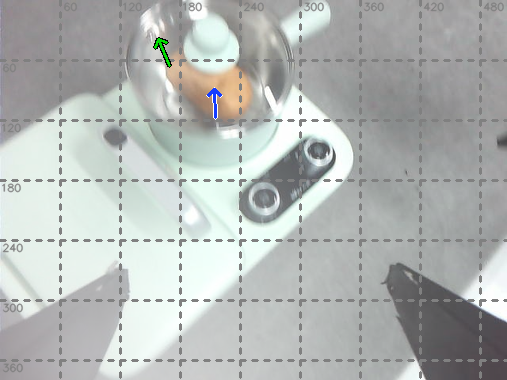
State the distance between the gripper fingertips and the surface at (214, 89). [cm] 25.2
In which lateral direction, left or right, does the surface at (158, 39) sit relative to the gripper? left
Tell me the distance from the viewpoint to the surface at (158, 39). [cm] 34.5
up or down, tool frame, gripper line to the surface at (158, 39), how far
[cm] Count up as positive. 8.5
